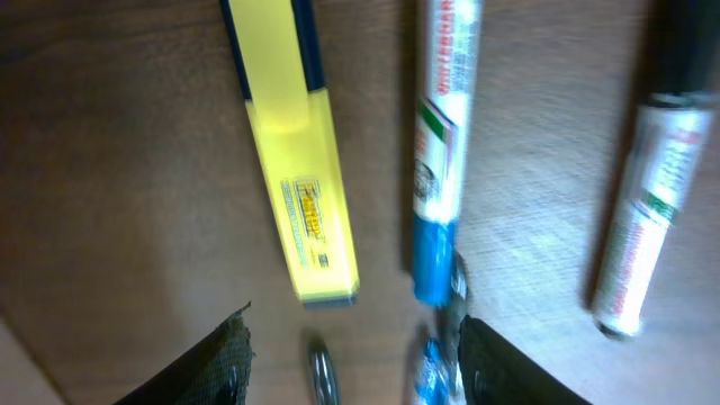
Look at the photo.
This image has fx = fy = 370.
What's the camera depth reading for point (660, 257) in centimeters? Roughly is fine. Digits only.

15

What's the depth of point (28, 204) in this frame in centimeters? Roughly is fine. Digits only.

13

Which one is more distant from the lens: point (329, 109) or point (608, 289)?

point (608, 289)

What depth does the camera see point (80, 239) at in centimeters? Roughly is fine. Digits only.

14

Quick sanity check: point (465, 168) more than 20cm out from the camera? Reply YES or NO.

NO

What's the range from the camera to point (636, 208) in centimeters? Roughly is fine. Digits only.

13

